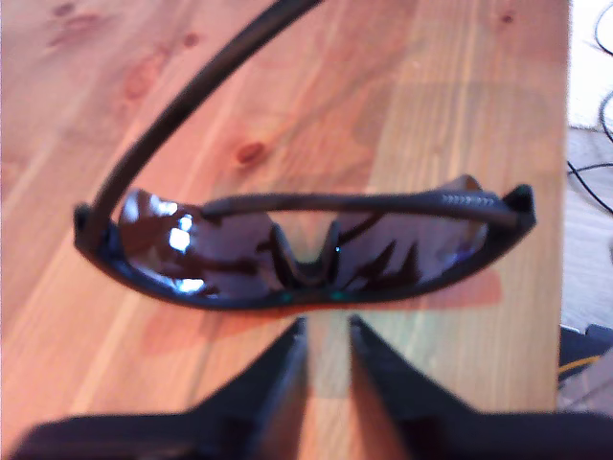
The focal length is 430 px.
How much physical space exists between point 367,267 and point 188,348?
8.2cm

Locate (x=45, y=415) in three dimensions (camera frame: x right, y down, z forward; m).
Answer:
(-0.108, 0.073, 0.175)

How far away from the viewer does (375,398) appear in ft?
0.298

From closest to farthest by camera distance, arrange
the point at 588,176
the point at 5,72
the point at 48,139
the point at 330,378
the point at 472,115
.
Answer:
the point at 330,378 → the point at 472,115 → the point at 48,139 → the point at 5,72 → the point at 588,176

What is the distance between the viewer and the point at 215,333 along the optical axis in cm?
18.3

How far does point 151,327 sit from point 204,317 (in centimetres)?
2.3

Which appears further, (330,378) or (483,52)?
(483,52)

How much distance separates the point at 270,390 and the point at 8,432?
0.151 m

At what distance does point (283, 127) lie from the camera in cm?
23.1

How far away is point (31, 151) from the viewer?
0.245 metres

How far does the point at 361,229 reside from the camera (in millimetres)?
177

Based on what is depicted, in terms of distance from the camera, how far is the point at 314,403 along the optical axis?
6.49 inches

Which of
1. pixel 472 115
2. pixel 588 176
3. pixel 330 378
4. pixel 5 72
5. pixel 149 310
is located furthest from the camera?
pixel 588 176

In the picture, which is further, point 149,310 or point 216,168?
point 216,168

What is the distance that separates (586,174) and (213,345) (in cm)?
112.7

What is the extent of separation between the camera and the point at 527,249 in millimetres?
183

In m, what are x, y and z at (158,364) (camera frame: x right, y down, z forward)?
(-0.064, 0.053, 0.179)

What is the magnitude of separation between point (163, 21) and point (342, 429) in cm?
26.9

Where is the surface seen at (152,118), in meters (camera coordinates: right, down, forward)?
(-0.091, -0.066, 0.246)

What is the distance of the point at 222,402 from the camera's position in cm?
8.4

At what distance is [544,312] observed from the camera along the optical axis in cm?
17.0

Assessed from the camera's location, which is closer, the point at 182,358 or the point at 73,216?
the point at 182,358

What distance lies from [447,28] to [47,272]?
0.818 feet
